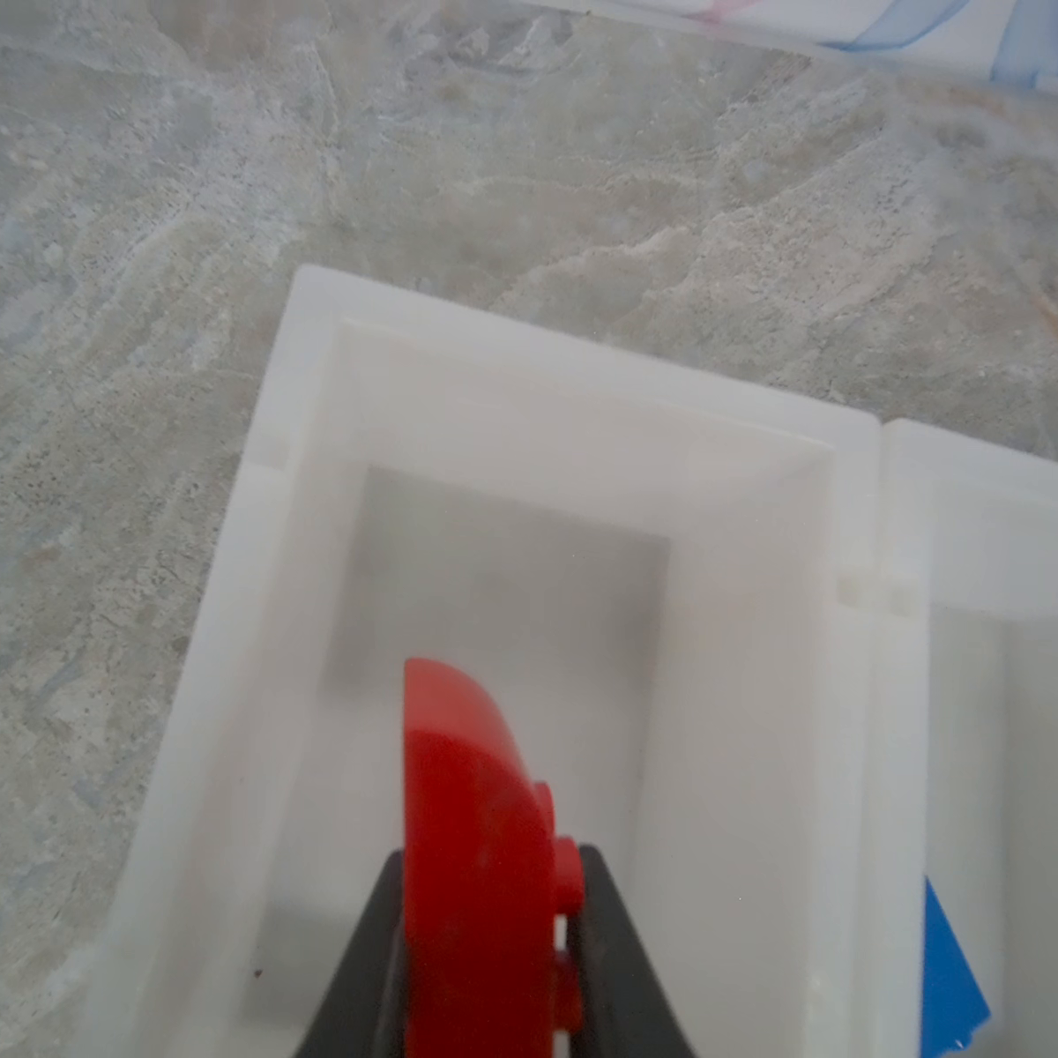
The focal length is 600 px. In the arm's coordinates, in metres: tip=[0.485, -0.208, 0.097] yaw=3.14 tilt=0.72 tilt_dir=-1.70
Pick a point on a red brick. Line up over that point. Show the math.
Red brick: at (460, 761)
Going straight down, the gripper lands at: (484, 886)
Gap right in the picture ≈ -0.005 m
Gap up in the picture ≈ 0.019 m
Picture right, in the arm's axes = (cos(yaw), sin(yaw)) = (cos(3.14), sin(3.14)) = (-1.000, 0.002)
Picture up, in the arm's axes = (-sin(yaw), cos(yaw)) = (-0.002, -1.000)
Move = gap right * picture right + gap up * picture up = -0.005 * (-1.000, 0.002) + 0.019 * (-0.002, -1.000) = (0.005, -0.019) m
Goal = tip + move = (0.485, -0.208) + (0.005, -0.019) = (0.490, -0.227) m
Distance to move = sqrt(0.005^2 + (-0.019)^2) = 0.01965 m
Lined up already (within 0.02 m)? 0.01965 < 0.02, so yes
